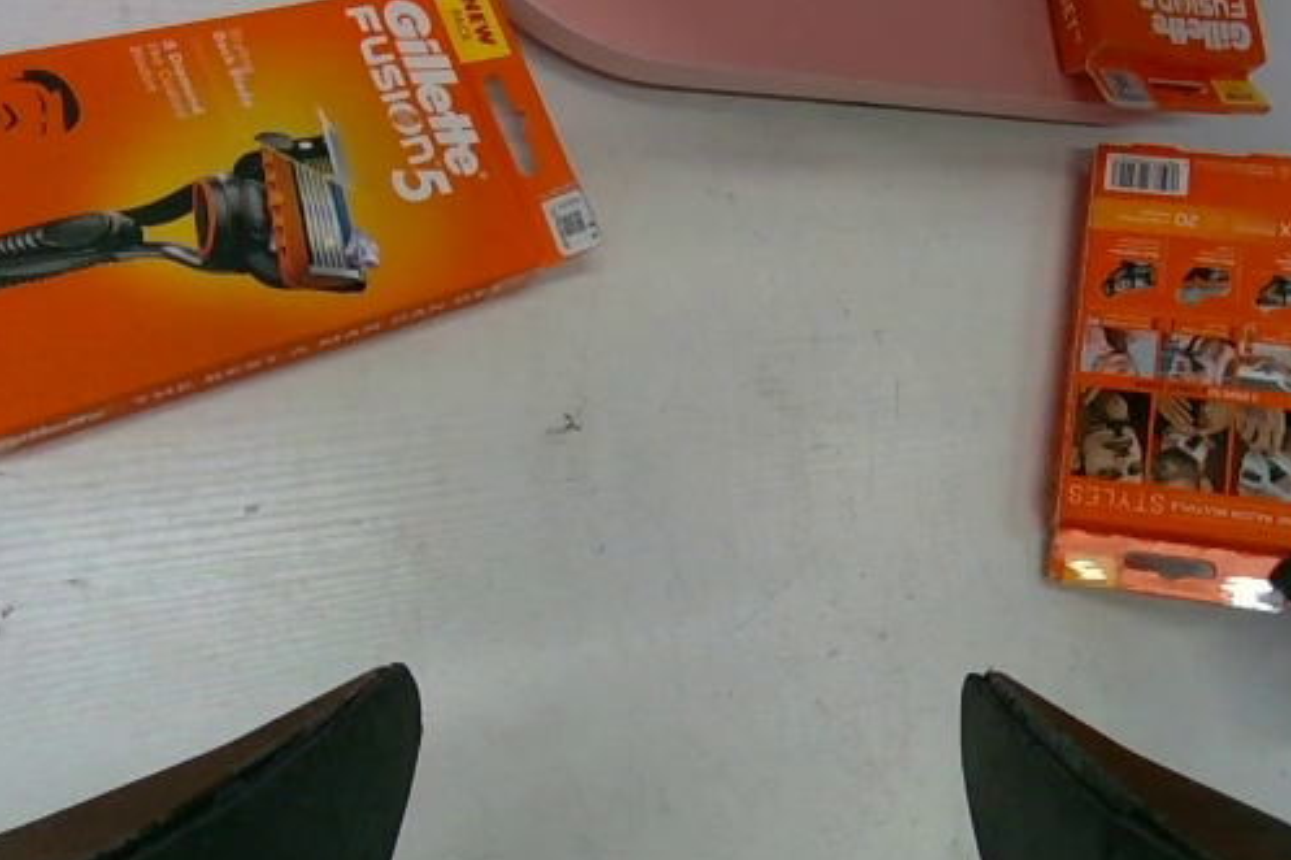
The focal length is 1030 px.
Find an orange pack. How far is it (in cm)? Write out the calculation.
Pixel: (157, 214)
Edge pixels: (204, 22), (265, 367)
Apparent size = sqrt((265 - 204)^2 + (367 - 22)^2) = 350 px
True size ≈ 10.6 cm
Distance from the camera = focal length * true size / apparent size = 1030 * 10.6 / 350 = 31.2 cm
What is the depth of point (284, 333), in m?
0.31
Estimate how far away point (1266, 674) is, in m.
0.49
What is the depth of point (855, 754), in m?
0.40
